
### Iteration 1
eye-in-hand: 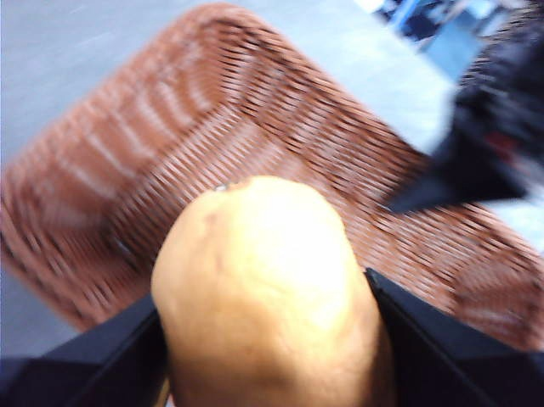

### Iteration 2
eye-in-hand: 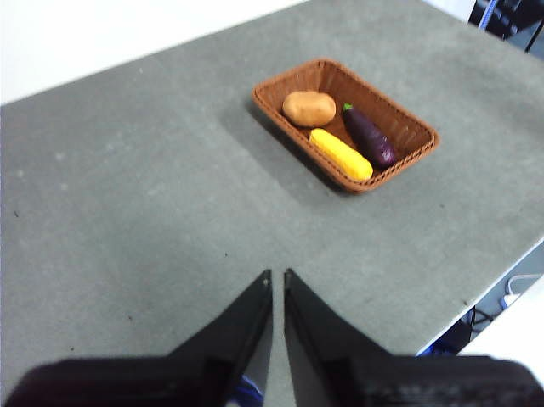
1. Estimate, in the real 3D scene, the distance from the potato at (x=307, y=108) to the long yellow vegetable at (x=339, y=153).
4.8 in
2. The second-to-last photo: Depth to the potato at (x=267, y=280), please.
3.7 in
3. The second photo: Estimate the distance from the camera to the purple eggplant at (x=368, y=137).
25.5 in
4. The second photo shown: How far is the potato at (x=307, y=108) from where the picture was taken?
26.4 in
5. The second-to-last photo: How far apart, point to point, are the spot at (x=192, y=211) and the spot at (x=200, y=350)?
1.5 in
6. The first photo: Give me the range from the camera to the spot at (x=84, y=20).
19.9 in
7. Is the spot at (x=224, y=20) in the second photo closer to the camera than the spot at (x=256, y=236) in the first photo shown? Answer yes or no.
No
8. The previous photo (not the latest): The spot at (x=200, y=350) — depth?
3.9 in
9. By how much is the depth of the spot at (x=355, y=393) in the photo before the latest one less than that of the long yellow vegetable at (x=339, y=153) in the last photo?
19.5 in
